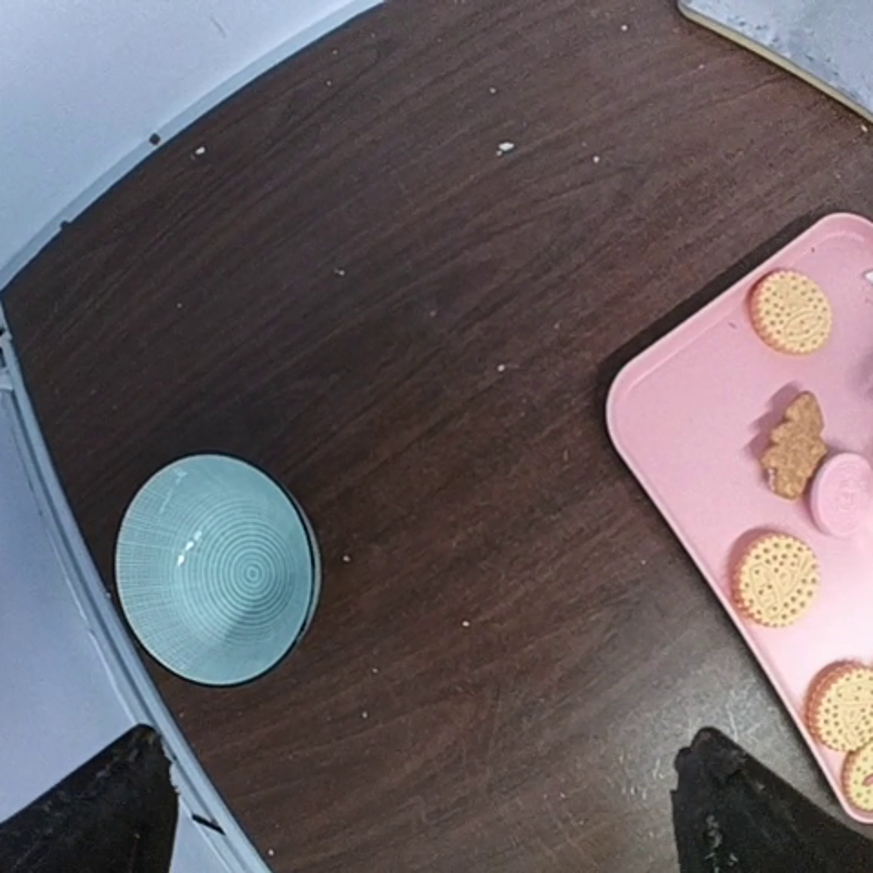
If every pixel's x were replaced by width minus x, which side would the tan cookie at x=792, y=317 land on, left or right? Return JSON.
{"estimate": "left"}
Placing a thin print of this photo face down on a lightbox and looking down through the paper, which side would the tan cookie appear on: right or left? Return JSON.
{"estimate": "left"}
